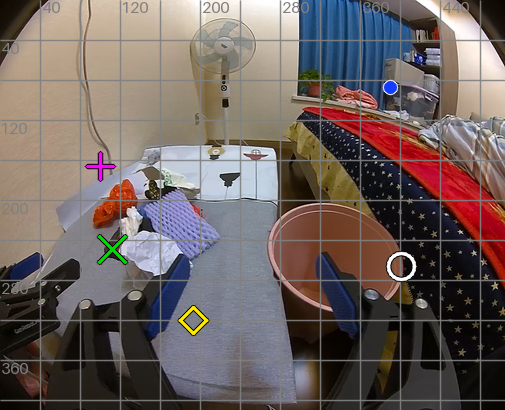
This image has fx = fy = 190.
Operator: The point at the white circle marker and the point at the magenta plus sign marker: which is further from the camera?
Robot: point at the magenta plus sign marker
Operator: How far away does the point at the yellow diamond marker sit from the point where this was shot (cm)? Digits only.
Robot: 19.5
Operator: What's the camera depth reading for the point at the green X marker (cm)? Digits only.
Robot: 26.8
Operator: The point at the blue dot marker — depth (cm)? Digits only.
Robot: 161.1
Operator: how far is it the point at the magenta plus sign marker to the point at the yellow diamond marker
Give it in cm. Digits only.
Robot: 51.7
